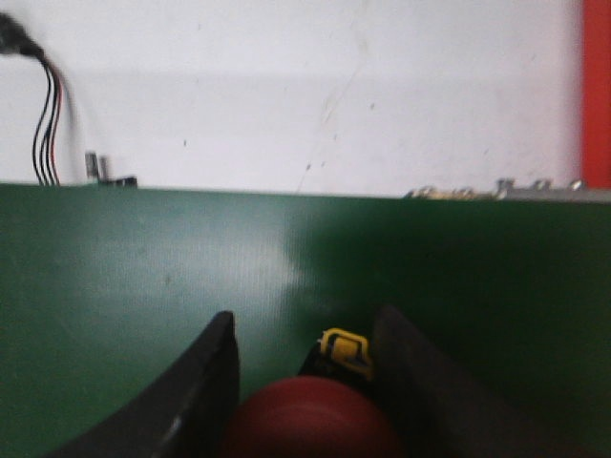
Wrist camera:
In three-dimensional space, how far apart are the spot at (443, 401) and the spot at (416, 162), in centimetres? 19.2 cm
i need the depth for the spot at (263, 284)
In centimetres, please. 19.1 cm
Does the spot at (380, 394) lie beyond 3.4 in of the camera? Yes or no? Yes
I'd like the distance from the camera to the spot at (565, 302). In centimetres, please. 18.0 cm
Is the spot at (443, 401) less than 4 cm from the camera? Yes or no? No
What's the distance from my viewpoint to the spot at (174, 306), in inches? 7.6 in
